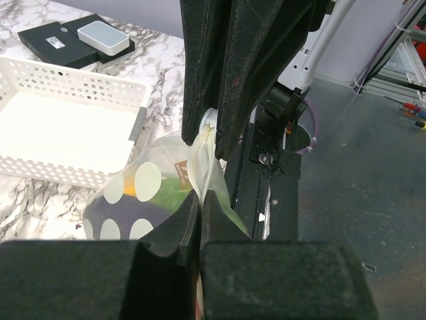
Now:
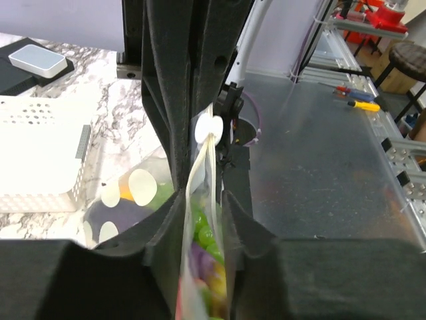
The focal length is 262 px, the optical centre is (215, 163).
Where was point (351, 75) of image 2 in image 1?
[422, 93]
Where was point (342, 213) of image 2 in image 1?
[396, 244]
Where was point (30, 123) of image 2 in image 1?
[89, 97]
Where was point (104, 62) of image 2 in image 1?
[164, 46]
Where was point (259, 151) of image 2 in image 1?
[311, 161]
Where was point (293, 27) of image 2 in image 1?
[368, 32]
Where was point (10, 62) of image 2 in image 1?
[78, 36]
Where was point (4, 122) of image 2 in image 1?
[65, 93]
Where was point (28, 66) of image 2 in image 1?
[94, 41]
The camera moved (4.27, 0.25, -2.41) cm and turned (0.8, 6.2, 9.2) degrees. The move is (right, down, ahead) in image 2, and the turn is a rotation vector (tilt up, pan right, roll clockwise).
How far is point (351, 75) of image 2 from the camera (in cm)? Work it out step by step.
Match in image 1: (422, 93)
Lens distortion: small
Without the rotation = (422, 93) rotated by (-0.8, -6.2, -9.2) degrees = (367, 74)
Disparity in x = 367 - 351 = 16 px
Pixels from centre = 367 - 215 = 152 px
Depth = (focal length * move right - pixels from centre * move ahead) / disparity = (262 * 4.27 - 152 * (-2.41)) / 16 = (1118.74 - (-366.32)) / 16 = 1485.06 / 16 = 92.8 cm
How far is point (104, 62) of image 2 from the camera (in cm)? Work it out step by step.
Match in image 1: (164, 46)
Lens distortion: small
Without the rotation = (164, 46) rotated by (-0.8, -6.2, -9.2) degrees = (116, 59)
Disparity in x = 116 - 104 = 12 px
Pixels from centre = 116 - 215 = -99 px
Depth = (focal length * move right - pixels from centre * move ahead) / disparity = (262 * 4.27 - (-99) * (-2.41)) / 12 = (1118.74 - 238.59) / 12 = 880.15 / 12 = 73.3 cm
